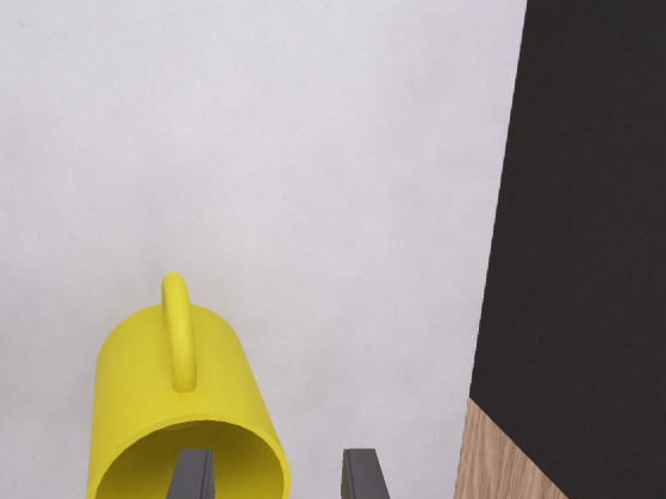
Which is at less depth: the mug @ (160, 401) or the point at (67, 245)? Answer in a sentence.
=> The mug @ (160, 401) is nearer the lens.
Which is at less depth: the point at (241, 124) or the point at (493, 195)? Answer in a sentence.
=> The point at (241, 124) is nearer the lens.
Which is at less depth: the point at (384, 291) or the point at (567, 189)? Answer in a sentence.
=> The point at (384, 291) is nearer the lens.
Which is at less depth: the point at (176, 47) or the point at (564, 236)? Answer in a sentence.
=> The point at (176, 47) is nearer the lens.
